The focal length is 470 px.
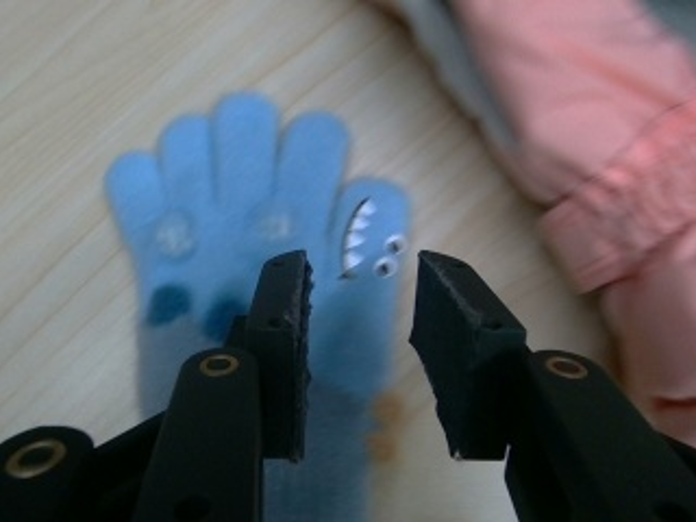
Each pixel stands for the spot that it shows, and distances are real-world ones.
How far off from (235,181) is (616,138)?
0.327ft

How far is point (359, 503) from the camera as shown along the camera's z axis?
122mm

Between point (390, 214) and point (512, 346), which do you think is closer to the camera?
point (512, 346)

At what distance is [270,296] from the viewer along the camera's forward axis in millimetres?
83

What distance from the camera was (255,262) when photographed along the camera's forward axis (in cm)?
13.8

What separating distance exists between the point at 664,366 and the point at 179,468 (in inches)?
3.56

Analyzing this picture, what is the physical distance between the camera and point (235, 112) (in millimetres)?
149

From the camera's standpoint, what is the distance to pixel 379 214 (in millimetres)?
134

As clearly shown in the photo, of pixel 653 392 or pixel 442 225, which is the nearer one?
pixel 653 392

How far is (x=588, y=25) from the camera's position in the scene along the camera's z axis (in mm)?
105

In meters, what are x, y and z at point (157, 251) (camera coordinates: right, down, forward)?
(-0.058, -0.003, 0.141)

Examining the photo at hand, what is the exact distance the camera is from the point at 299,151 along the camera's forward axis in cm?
14.5

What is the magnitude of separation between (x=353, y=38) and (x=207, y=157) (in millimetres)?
63

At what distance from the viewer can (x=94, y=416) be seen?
0.131 metres

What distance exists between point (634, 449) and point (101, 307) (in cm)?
13.6

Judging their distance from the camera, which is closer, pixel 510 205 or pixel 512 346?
pixel 512 346

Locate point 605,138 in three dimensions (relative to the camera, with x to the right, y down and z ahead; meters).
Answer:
(0.055, -0.026, 0.103)
